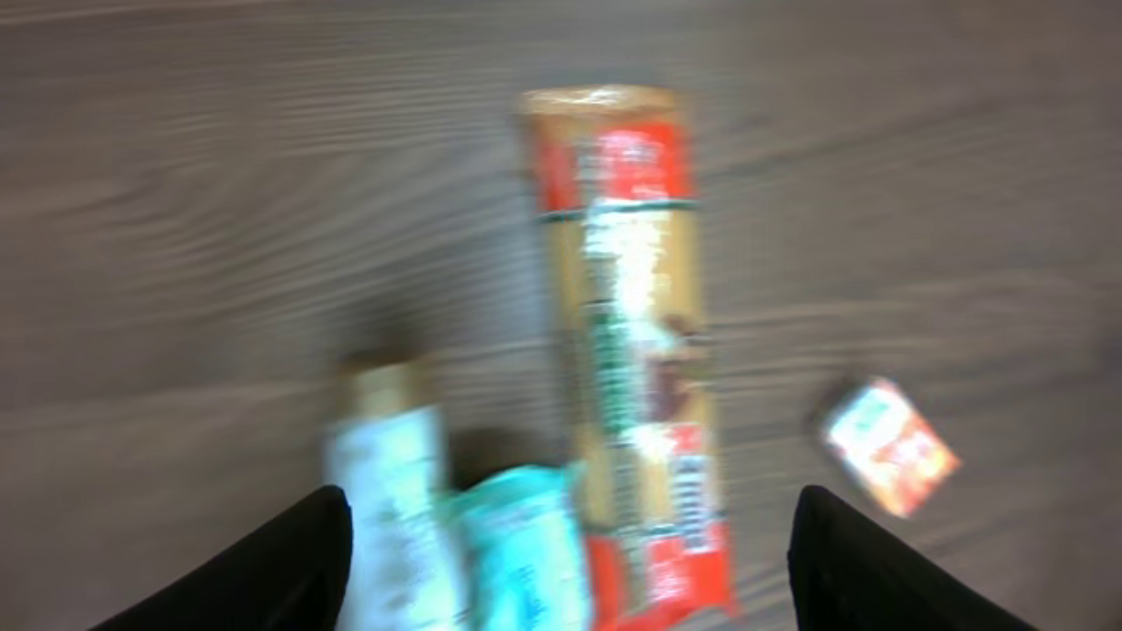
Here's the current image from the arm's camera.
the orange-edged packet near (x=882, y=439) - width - 7.4 centimeters
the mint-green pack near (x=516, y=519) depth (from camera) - 30.9 centimeters
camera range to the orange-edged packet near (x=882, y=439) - 34.0 centimeters
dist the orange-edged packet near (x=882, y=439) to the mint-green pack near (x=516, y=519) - 22.3 centimeters
